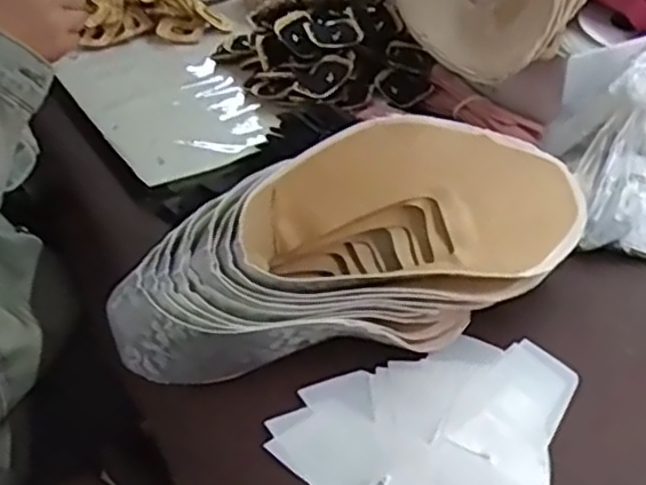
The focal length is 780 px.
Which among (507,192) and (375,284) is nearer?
(375,284)

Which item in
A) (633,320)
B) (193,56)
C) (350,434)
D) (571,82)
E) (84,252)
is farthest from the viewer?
(193,56)

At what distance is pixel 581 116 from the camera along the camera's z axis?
2.202 feet

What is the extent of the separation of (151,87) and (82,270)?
24.6 centimetres

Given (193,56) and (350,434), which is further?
(193,56)

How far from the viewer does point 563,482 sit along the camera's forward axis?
442 mm

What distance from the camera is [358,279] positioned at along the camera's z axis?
1.643ft

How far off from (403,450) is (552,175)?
0.782 feet

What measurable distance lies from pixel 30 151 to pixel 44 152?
0.085ft

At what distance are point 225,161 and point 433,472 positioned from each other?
0.416m

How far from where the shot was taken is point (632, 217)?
592mm

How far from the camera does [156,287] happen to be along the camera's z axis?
20.87 inches

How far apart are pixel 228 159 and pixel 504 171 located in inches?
11.77

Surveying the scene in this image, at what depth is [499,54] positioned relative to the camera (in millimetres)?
629

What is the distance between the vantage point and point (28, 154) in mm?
709

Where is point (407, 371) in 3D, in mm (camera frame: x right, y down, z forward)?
(58, 88, 530)

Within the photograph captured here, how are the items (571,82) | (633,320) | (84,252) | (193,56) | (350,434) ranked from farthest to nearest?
(193,56) > (84,252) > (571,82) > (633,320) > (350,434)

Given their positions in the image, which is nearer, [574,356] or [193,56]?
[574,356]

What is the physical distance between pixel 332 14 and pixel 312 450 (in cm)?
52.9

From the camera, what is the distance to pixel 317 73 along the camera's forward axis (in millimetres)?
802

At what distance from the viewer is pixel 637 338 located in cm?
53.0

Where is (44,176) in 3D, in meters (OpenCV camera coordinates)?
(-0.266, -0.063, 0.753)

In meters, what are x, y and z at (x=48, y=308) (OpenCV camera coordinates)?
(-0.279, 0.067, 0.801)
